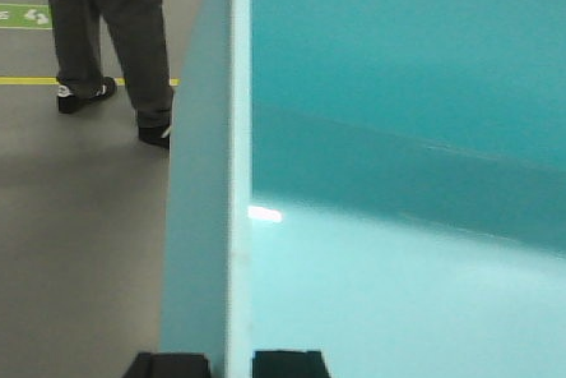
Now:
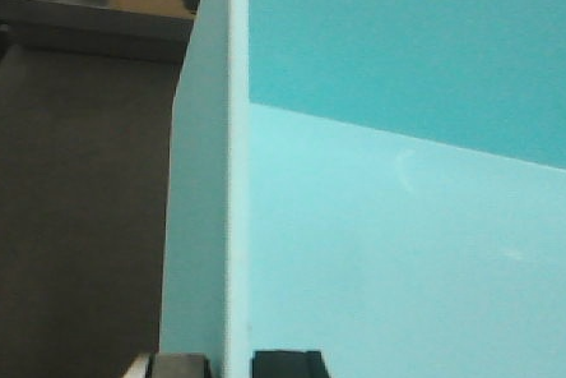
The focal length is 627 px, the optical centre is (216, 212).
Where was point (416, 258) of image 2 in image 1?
[410, 261]
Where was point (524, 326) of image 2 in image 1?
[515, 326]
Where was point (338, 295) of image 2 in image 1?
[336, 302]
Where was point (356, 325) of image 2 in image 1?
[354, 332]
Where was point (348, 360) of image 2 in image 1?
[347, 369]
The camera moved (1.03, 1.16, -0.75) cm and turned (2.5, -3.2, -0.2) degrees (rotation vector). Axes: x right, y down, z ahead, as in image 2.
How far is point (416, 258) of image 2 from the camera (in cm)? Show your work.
Match in image 1: (410, 261)
Lens distortion: small
With the camera's turn undone = (410, 261) rotated by (-2.5, 3.2, 0.2) degrees = (450, 291)
Parallax in x = 450 − 416 = 34 px
Pixels from centre = 450 − 216 = 234 px
Depth = (focal length × move right − pixels from centre × move ahead) ÷ parallax = (627 × 1.03 − 234 × (-0.75)) ÷ 34 = (645.81 − (-175.5)) ÷ 34 = 821.31 ÷ 34 = 24.2 cm
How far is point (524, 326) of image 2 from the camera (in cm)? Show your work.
Match in image 1: (515, 326)
Lens distortion: small
With the camera's turn undone = (515, 326) rotated by (-2.5, 3.2, 0.2) degrees = (562, 359)
Parallax in x = 562 − 524 = 38 px
Pixels from centre = 562 − 216 = 346 px
Depth = (focal length × move right − pixels from centre × move ahead) ÷ parallax = (627 × 1.03 − 346 × (-0.75)) ÷ 38 = (645.81 − (-259.5)) ÷ 38 = 905.31 ÷ 38 = 23.8 cm
